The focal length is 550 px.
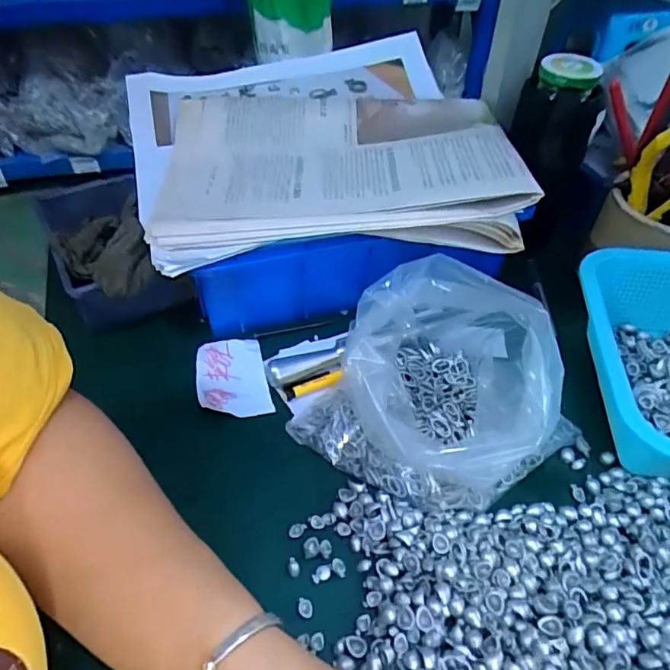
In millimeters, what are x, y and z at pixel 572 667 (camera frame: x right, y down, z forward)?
(127, 178, 294)

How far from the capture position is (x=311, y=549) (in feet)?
1.117

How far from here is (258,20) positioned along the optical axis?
6.356 feet

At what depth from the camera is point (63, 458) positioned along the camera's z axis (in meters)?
0.283

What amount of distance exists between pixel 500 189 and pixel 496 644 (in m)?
0.282

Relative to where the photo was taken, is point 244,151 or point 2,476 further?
point 244,151

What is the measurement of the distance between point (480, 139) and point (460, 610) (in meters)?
0.342

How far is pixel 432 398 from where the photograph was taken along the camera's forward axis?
388 mm

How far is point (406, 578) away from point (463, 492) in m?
0.066

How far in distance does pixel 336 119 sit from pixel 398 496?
0.336 metres

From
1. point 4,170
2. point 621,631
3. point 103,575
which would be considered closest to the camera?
point 103,575

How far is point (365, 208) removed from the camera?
0.400 m

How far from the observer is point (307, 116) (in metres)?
0.510

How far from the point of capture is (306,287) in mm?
517

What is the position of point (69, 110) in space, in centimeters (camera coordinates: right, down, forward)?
(-109.7, -92.7, 226.4)

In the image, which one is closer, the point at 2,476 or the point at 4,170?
the point at 2,476

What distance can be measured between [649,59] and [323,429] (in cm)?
46.2

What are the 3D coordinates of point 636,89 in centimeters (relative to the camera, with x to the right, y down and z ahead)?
(27.5, -22.4, 50.0)

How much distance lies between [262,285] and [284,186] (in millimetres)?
97

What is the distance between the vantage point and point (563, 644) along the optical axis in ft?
0.966

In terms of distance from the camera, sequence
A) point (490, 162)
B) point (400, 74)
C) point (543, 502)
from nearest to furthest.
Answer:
point (543, 502) → point (490, 162) → point (400, 74)

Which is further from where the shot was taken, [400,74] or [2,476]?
[400,74]

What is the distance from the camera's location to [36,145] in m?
2.269
